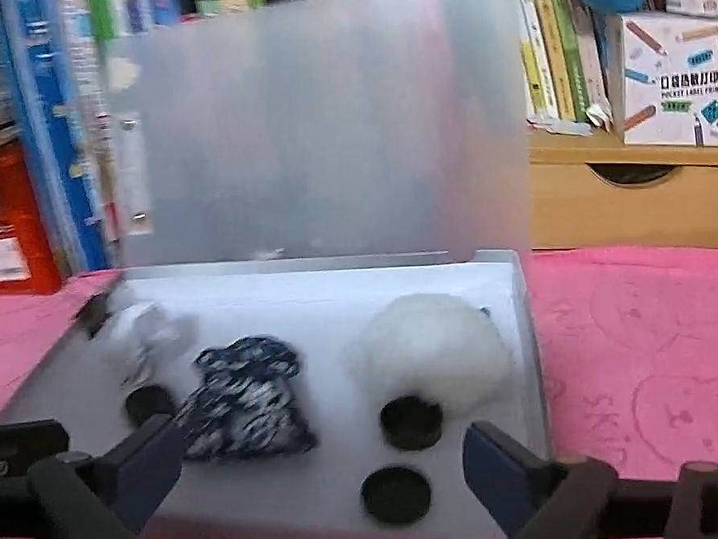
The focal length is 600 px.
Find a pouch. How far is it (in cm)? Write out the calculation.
Location: (247, 400)
Edge pixels: (185, 405), (296, 392)
Span in pixels = sqrt((296 - 185)^2 + (405 - 392)^2) = 112 px
Real span ≈ 5.9 cm
Distance from the camera = focal length * real span / span in pixels = 600 * 5.9 / 112 = 31.6 cm
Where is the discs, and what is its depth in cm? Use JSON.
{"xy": [397, 492], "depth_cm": 26.9}
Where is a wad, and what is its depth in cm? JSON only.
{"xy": [434, 351], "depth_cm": 31.1}
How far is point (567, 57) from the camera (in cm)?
42.8
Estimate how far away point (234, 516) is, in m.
0.269
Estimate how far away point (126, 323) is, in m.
0.365
